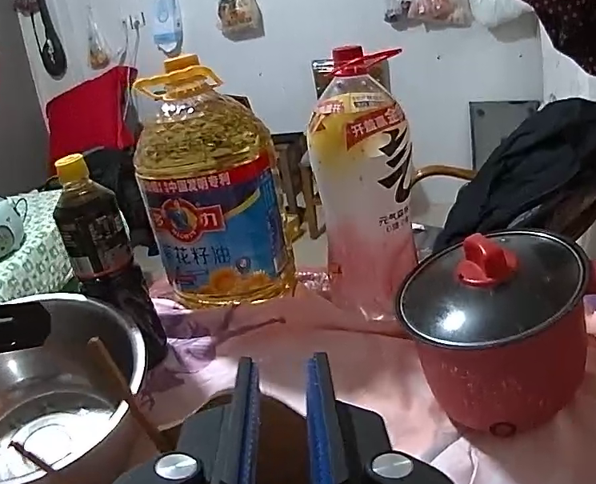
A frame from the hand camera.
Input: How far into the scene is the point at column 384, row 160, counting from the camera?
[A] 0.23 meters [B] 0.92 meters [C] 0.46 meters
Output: [C]
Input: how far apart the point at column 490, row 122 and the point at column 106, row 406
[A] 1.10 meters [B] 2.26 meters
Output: [B]
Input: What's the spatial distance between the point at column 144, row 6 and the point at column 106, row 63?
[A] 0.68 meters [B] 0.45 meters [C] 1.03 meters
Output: [B]
